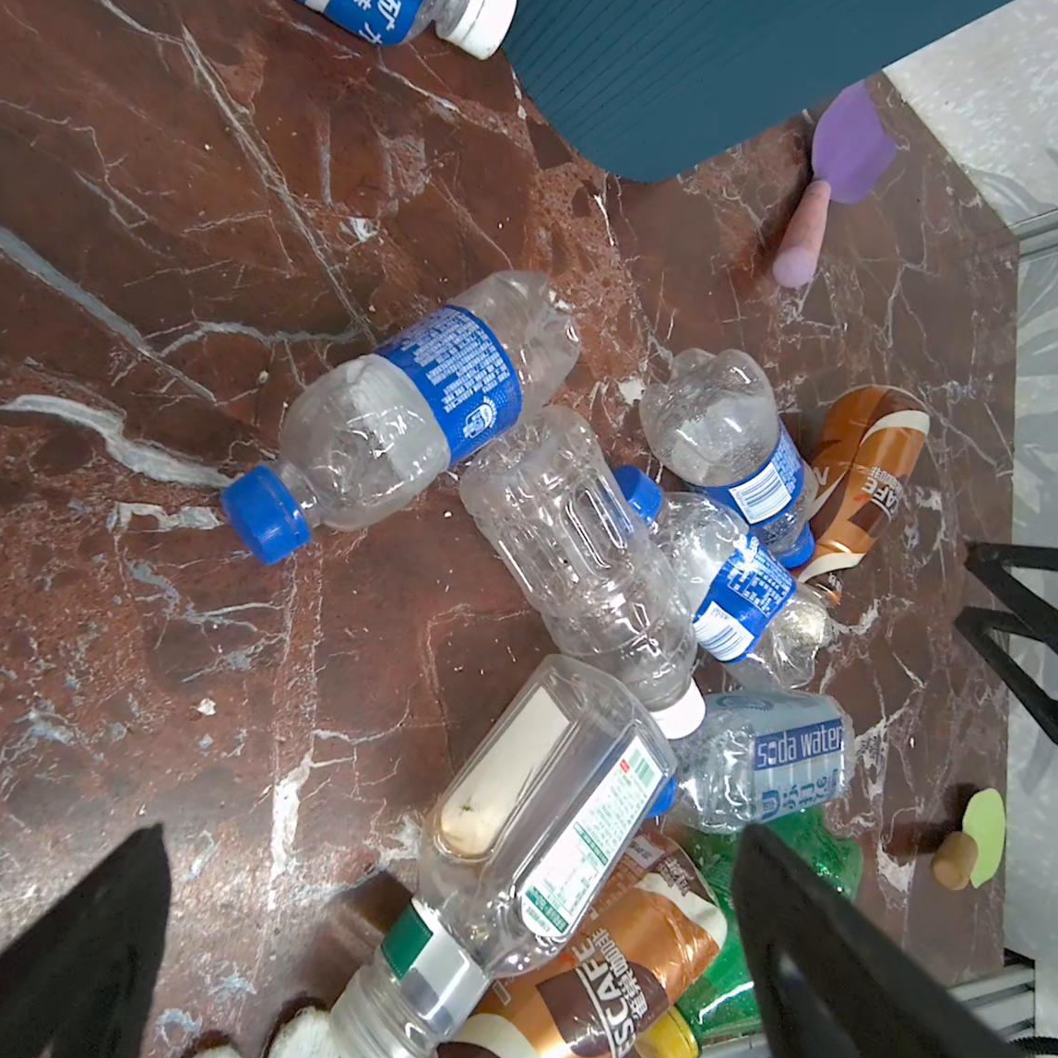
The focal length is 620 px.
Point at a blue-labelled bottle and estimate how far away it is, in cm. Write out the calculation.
Position in the image: (400, 411)
Endpoints: (229, 521), (569, 317)
Apparent span = √((569 - 229)² + (521 - 317)²) = 397 px
Physical span ≈ 15.3 cm
Depth = focal length · physical span / apparent span = 620 · 15.3 / 397 = 23.9 cm
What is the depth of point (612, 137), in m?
0.329
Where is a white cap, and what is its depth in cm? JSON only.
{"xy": [486, 19], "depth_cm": 26.4}
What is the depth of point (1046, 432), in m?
0.678
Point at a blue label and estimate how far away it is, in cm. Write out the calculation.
Position in the image: (449, 354)
Endpoints: (419, 322), (498, 434)
Apparent span = √((498 - 419)² + (434 - 322)²) = 137 px
Physical span ≈ 5.0 cm
Depth = focal length · physical span / apparent span = 620 · 5.0 / 137 = 22.6 cm
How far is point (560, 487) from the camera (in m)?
0.244
